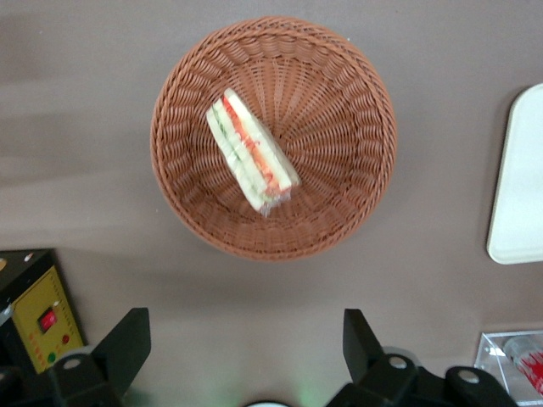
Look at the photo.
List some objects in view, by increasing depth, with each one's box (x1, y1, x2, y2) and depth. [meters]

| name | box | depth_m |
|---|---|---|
| wrapped sandwich | [206, 89, 300, 216] | 0.337 |
| brown wicker basket | [151, 17, 396, 260] | 0.408 |
| black and yellow box | [0, 249, 84, 375] | 0.453 |
| white plastic tray | [487, 84, 543, 265] | 0.499 |

